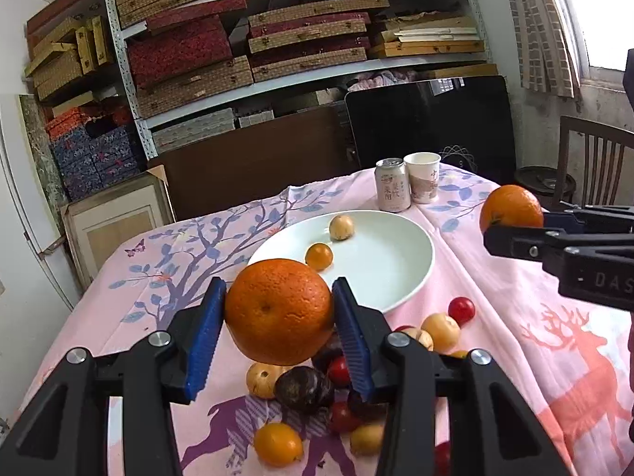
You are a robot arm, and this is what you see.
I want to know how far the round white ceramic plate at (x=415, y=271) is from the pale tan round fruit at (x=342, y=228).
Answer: approx. 0.145 m
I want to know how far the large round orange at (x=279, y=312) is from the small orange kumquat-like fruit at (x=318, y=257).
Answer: approx. 0.294 m
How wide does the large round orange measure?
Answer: approx. 0.042 m
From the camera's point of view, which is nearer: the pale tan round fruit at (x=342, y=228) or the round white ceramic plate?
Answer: the round white ceramic plate
